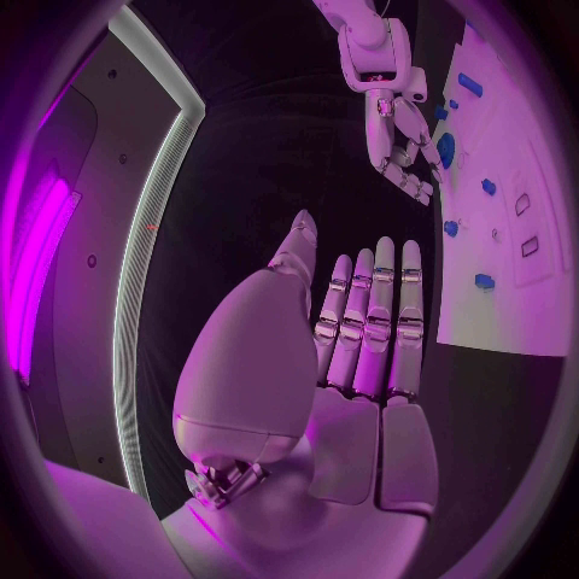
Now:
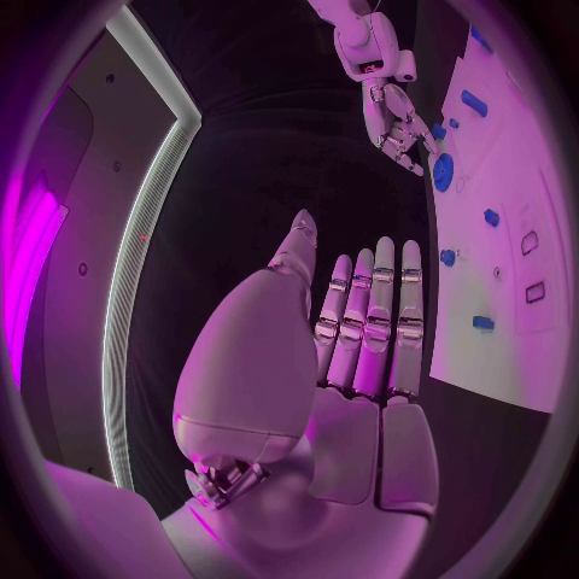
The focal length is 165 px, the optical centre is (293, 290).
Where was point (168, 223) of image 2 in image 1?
[175, 212]
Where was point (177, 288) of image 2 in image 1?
[187, 274]
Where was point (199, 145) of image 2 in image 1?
[204, 134]
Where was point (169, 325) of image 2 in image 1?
[179, 310]
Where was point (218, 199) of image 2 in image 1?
[226, 185]
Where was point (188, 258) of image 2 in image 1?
[197, 244]
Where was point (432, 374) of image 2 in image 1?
[438, 340]
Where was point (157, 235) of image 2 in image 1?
[164, 225]
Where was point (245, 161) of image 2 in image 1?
[251, 147]
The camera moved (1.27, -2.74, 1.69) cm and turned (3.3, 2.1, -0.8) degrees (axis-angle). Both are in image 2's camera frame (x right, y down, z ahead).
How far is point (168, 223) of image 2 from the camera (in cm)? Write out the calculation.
Match in image 1: (175, 212)
Lens distortion: too large to triangulate
Depth ~ 97.2 cm
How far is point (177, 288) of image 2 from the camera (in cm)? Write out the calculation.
Match in image 1: (187, 274)
Lens distortion: too large to triangulate
Depth ~ 79.9 cm
